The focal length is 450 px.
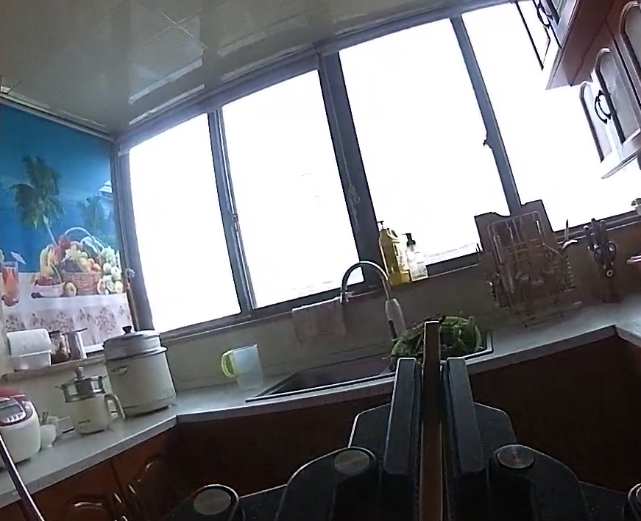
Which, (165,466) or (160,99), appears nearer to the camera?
(165,466)

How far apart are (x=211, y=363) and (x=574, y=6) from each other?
2.019m

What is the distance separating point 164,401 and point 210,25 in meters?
1.533

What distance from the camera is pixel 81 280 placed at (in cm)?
203.9

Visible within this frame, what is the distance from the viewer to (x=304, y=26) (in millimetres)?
1922

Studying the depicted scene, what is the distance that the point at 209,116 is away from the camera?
2.314m

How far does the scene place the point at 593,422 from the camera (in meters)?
0.992

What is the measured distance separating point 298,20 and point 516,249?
1.391 meters

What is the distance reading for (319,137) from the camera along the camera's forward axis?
2121mm

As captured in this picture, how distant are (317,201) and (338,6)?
2.981ft

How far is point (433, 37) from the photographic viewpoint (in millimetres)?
1945

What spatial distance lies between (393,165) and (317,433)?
4.021ft

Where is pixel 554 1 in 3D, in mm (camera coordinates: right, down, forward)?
(697, -836, 1127)

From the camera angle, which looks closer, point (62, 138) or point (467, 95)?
point (467, 95)

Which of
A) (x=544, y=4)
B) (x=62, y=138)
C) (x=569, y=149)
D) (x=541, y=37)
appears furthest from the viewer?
(x=62, y=138)

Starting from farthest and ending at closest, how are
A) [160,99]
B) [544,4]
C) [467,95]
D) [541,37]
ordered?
1. [160,99]
2. [467,95]
3. [541,37]
4. [544,4]

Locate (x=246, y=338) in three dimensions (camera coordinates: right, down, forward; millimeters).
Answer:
(-336, 341, 1993)

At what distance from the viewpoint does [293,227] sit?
7.058ft

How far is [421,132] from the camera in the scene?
1.955 meters

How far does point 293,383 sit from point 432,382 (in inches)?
62.72

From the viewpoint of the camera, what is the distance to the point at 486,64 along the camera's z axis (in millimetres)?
1858

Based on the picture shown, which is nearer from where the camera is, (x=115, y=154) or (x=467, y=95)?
(x=467, y=95)

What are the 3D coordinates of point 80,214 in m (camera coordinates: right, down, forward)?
(-1.269, -0.225, 2.121)
